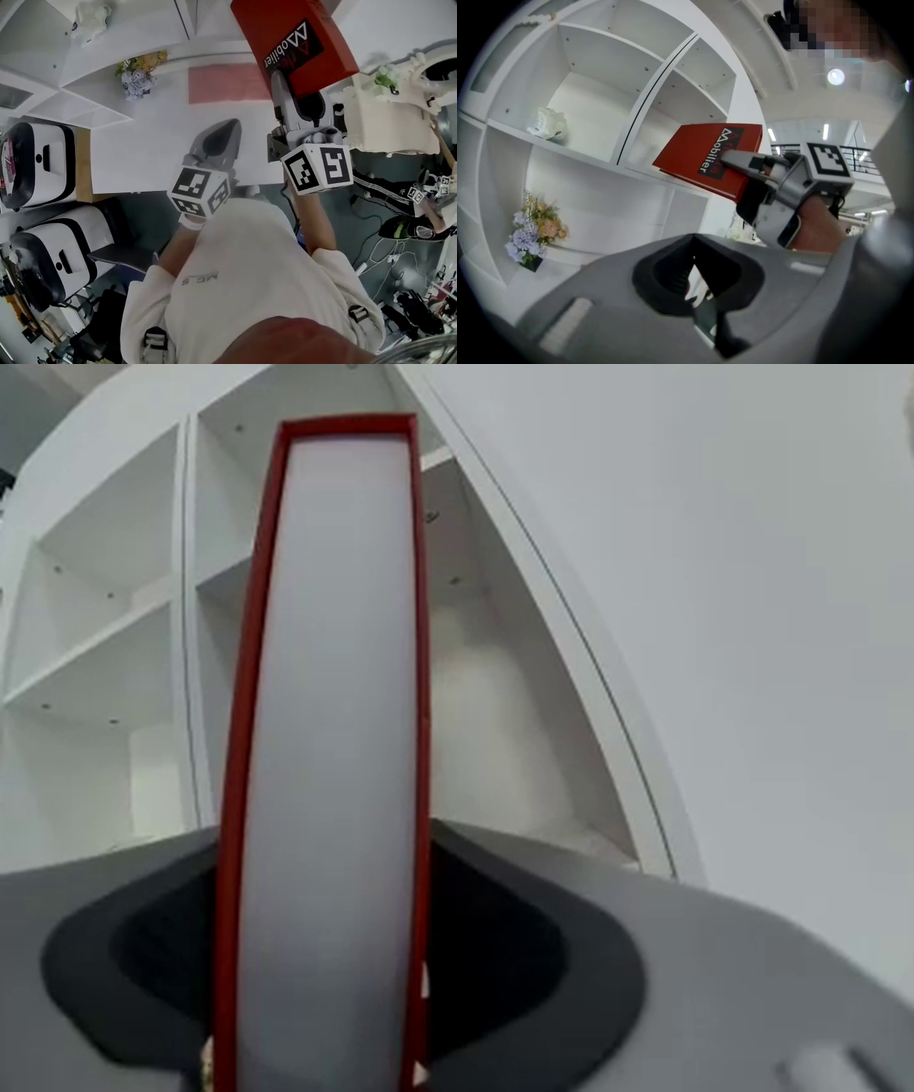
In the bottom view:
which of the book at [330, 711] and the spot at [78, 708] does the camera see from farther away
Tell me briefly.
The spot at [78, 708] is further.

Okay, the spot at [517, 744] versus the spot at [44, 389]: which one's closer to the camera? Tell me briefly.
Looks like the spot at [517, 744].

Nearer to camera: the spot at [339, 781], or the spot at [583, 437]? Tell me briefly.
I'd say the spot at [339, 781].

Which is at less depth: the spot at [314, 787] or the spot at [162, 790]? Tell me briefly.
The spot at [314, 787] is nearer.

The spot at [162, 790] and the book at [330, 711]: distance? (in m) Tell me briefly.
Just about 0.633 m.

